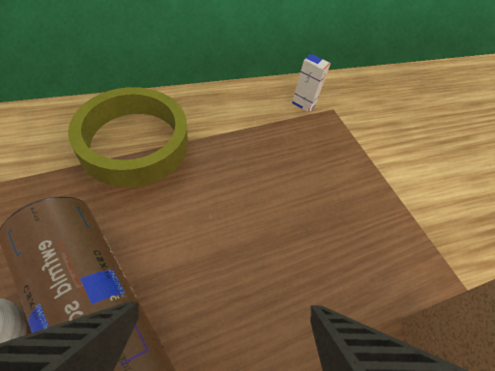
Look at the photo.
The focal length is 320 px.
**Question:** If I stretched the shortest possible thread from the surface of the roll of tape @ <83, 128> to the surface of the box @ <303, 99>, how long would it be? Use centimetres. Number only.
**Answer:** 11.8

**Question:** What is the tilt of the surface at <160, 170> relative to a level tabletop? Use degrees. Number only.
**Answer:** 90

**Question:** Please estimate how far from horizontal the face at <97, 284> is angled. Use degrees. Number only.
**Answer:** 30

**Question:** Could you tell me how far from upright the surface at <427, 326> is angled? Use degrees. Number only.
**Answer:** 0

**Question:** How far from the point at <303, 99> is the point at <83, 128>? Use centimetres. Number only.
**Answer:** 20.8

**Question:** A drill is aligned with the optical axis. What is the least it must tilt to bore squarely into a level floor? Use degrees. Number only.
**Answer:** 34

